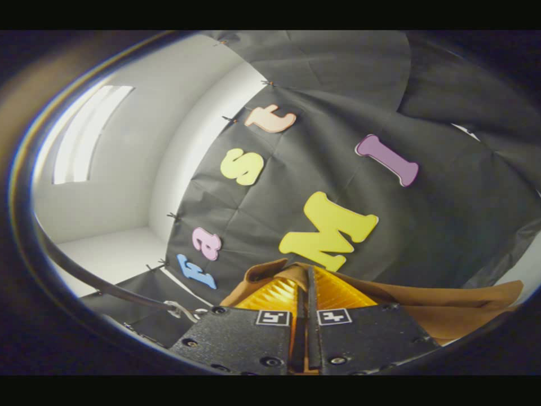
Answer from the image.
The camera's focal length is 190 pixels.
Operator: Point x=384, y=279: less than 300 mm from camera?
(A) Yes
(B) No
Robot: (B) No
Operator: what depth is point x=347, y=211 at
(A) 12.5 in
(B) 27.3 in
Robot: (B) 27.3 in
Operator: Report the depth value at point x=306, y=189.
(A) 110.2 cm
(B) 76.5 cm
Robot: (B) 76.5 cm
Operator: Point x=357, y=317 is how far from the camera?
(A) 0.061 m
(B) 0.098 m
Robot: (A) 0.061 m
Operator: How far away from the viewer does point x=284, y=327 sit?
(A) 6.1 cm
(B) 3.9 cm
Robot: (A) 6.1 cm
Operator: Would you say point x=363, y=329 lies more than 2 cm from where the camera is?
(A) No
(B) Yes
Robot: (B) Yes
